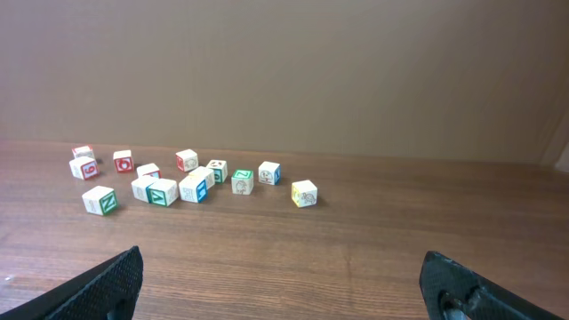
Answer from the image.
Query: Would pushing the teal-printed cube at pixel 162,190 toward the yellow-printed cube at pixel 304,193 send it rightward in this image?
[a] no [b] yes
Result: [b]
Query: Switching this landscape shot to portrait by rotating it 90 degrees to the left, is the teal-printed cube at pixel 162,190 below or above the yellow-printed cube at pixel 304,193?
[a] above [b] below
Result: [b]
